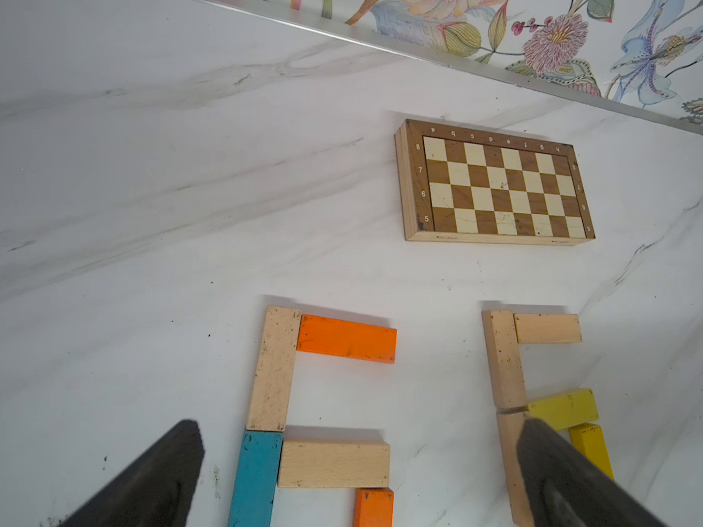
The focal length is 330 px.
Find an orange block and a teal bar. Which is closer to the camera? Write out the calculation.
Orange block: at (328, 336), depth: about 28.8 cm
Teal bar: at (259, 462), depth: about 24.7 cm
Depths: 24.7 < 28.8
Answer: teal bar
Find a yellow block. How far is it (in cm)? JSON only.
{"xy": [569, 408], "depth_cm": 34.3}
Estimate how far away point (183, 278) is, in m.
0.277
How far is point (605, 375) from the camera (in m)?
0.387
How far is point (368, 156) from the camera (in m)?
0.367
